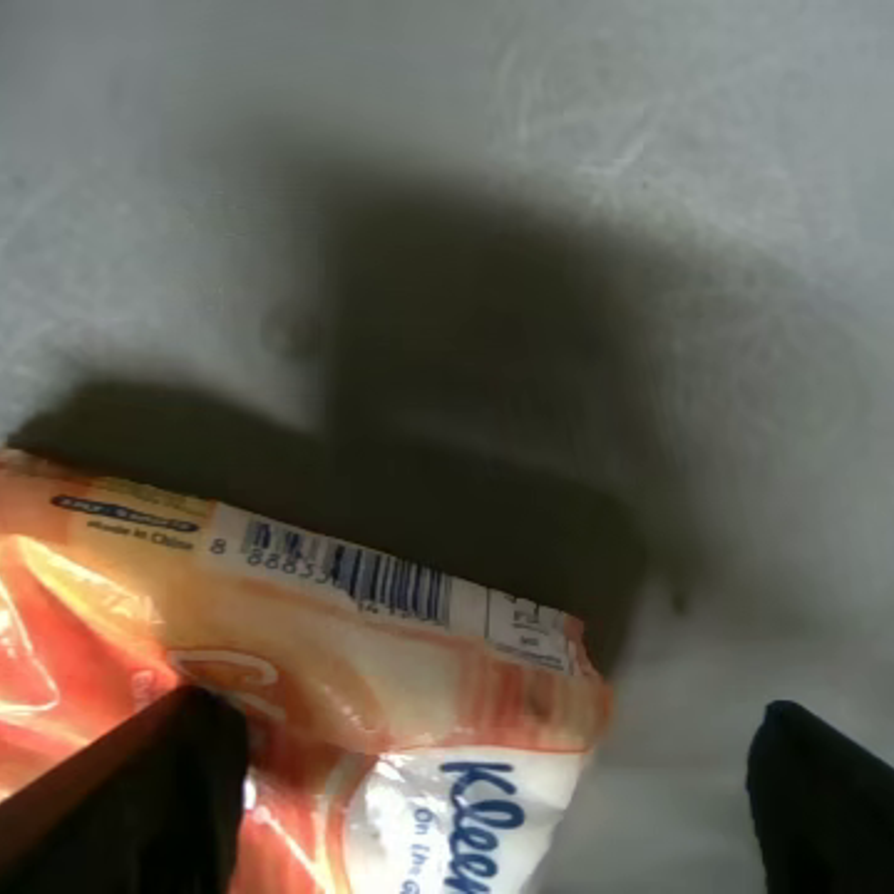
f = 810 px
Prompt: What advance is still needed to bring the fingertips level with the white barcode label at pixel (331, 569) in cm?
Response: 0.6 centimetres.

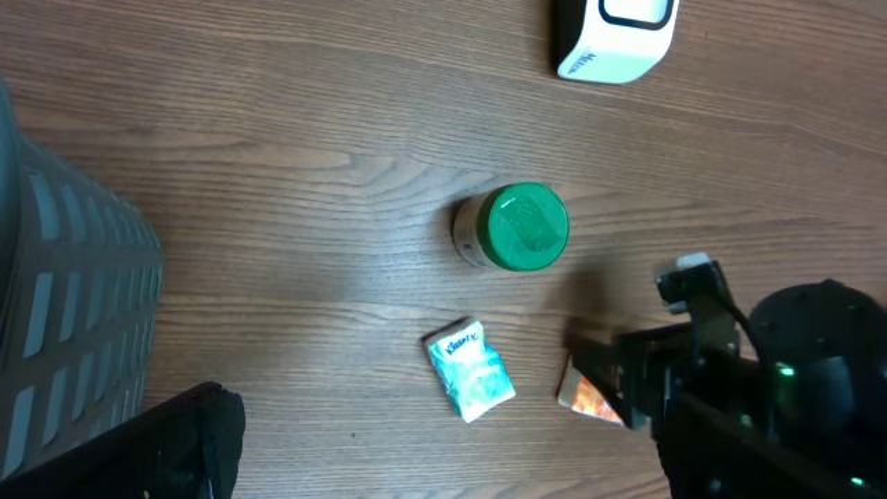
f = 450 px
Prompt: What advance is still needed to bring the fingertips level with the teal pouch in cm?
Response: 22.1 centimetres.

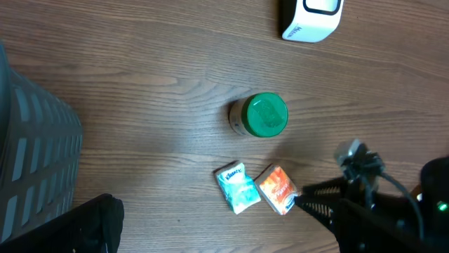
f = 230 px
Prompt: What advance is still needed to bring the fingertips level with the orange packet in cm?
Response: 23.7 centimetres.

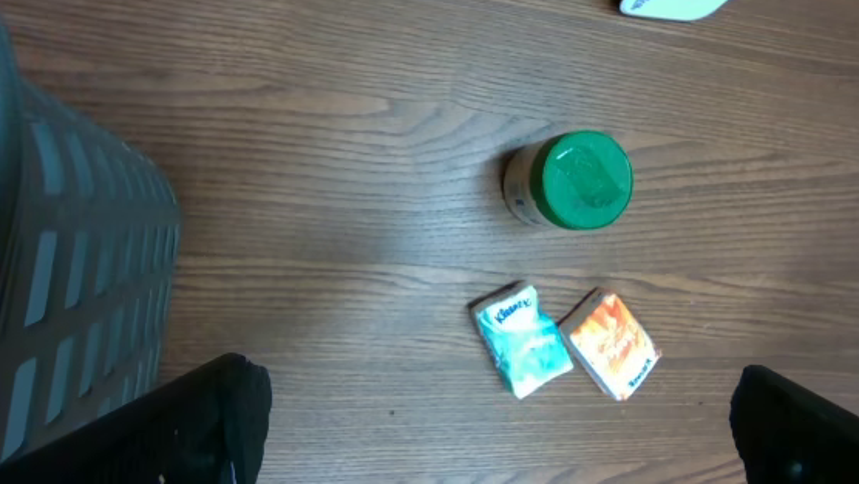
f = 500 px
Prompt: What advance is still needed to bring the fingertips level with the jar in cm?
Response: 22.8 centimetres.

